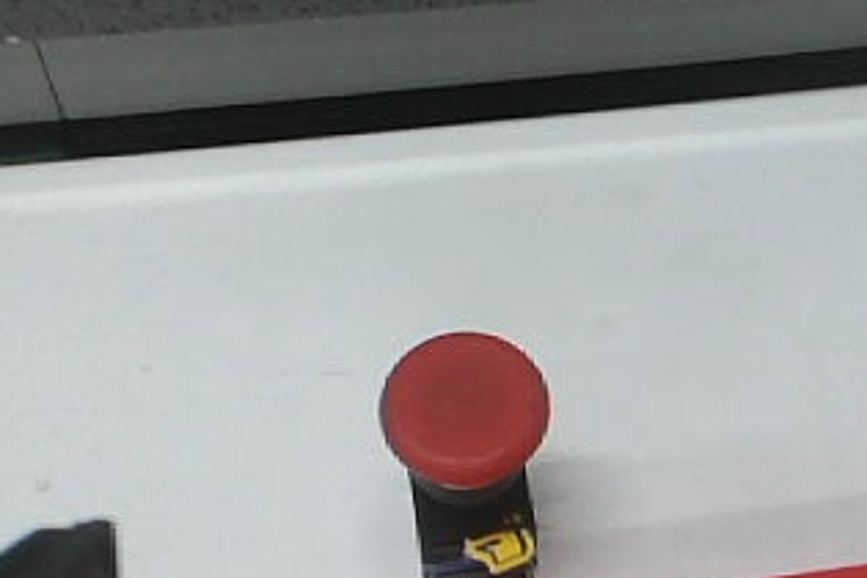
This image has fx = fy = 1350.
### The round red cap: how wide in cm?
3.8 cm

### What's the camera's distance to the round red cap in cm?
30.2 cm

